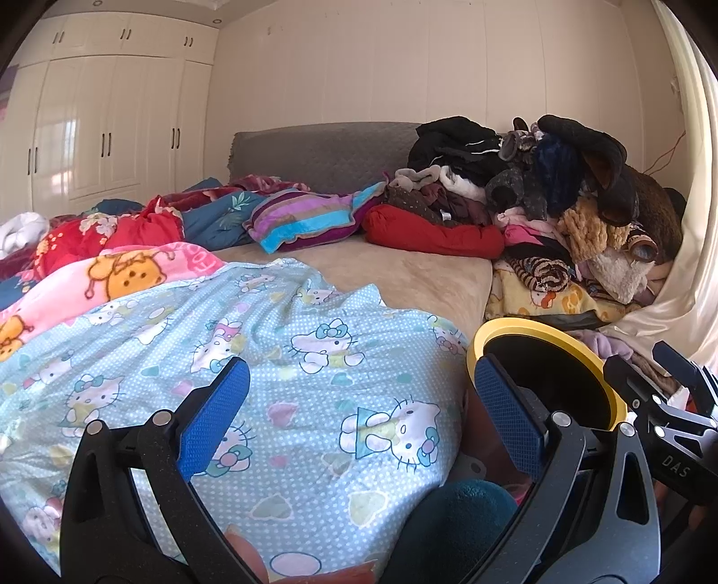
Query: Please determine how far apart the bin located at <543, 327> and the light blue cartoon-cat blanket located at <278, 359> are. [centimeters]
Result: 42.7 centimeters
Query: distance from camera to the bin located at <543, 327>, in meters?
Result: 0.394 meters
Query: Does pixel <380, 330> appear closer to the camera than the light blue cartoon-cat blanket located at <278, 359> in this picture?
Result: No
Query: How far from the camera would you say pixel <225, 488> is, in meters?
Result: 0.165 meters
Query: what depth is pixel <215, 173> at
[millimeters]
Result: 2465 millimeters
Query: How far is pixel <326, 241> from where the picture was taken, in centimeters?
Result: 90.4 centimeters
